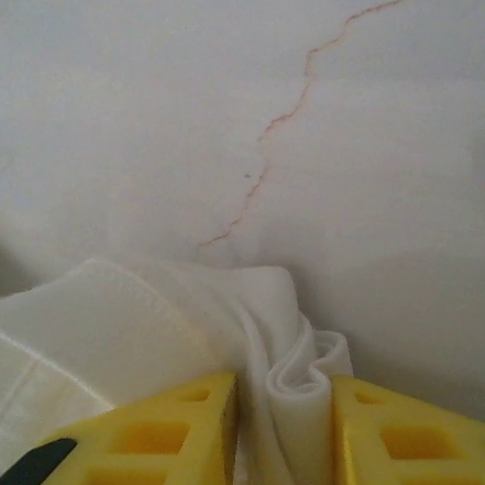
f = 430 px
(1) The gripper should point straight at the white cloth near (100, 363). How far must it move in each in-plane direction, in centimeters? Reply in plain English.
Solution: 4.0 centimeters to the left and 0.6 centimeters up to line up with the white cloth near (100, 363).
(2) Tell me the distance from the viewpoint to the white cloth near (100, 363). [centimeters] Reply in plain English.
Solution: Maybe 9.4 centimeters.
